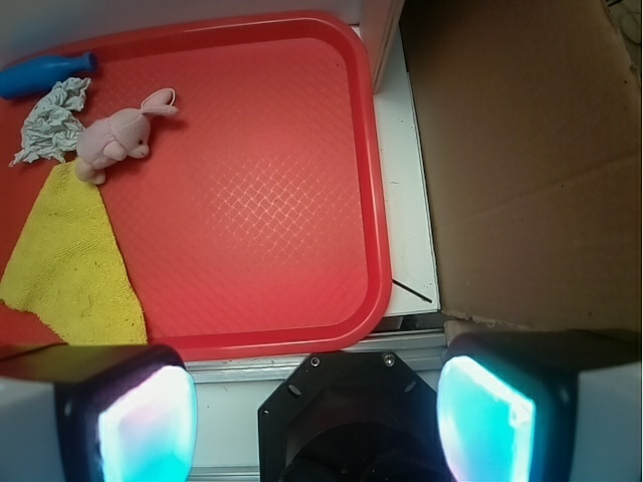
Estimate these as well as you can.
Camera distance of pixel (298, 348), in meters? 0.278 meters or so.
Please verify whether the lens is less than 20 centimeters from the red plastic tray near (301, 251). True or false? False.
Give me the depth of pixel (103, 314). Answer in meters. Around 0.288 meters.
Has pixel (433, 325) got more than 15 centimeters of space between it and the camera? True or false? True.
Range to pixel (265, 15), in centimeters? Pixel (265, 15) sits about 30.4 centimeters away.
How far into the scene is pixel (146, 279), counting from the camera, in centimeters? Estimated at 29.6 centimeters.
